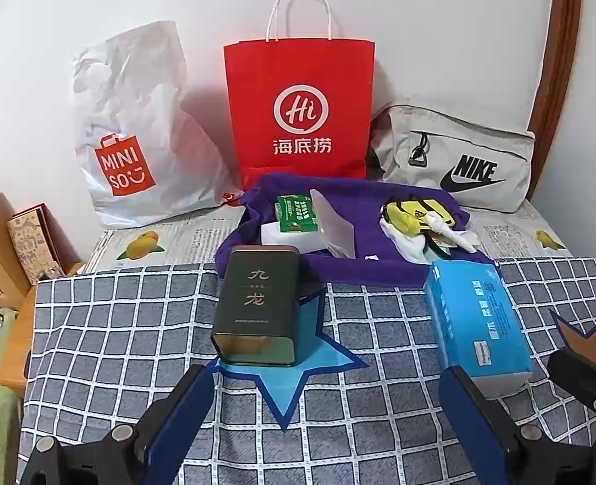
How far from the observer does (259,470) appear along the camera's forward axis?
0.217 m

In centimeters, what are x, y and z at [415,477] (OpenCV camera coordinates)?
(10.3, 20.9, 20.1)

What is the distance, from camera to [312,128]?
484 millimetres

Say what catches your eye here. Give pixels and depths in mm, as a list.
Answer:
- green-and-white pack [297, 222]: 409 mm
- dark green tin [257, 308]: 285 mm
- grey Nike bag [457, 162]: 485 mm
- purple towel [362, 260]: 365 mm
- white Miniso bag [132, 137]: 374 mm
- red paper bag [302, 107]: 460 mm

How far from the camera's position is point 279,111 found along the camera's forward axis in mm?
464

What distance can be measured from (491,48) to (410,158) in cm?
37.6

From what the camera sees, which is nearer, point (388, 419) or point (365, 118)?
point (388, 419)

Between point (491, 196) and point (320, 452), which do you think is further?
point (491, 196)

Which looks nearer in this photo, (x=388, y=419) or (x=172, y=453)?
(x=172, y=453)

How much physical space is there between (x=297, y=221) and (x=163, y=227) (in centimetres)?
24.3

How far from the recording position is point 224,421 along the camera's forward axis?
0.830ft

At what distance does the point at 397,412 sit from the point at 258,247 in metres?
0.233

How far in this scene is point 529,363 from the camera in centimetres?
22.3

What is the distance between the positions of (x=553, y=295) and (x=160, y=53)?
672 mm

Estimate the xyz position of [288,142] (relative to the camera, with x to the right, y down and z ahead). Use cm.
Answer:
(-1.8, -16.9, 50.0)

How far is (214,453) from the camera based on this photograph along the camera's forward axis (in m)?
0.220

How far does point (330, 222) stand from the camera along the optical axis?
41.0 cm

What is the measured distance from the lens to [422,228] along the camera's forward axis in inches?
15.70
